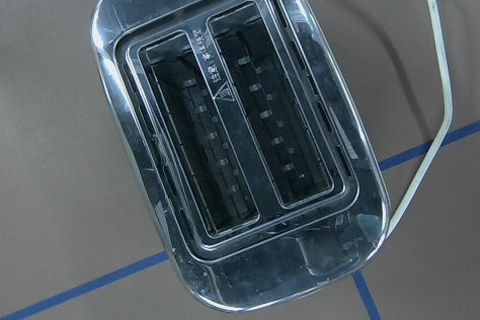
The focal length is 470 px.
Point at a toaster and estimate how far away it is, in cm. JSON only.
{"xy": [240, 163], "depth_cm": 31.3}
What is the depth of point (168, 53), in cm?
35.2
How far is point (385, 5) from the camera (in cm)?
49.6
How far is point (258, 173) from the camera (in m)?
0.311
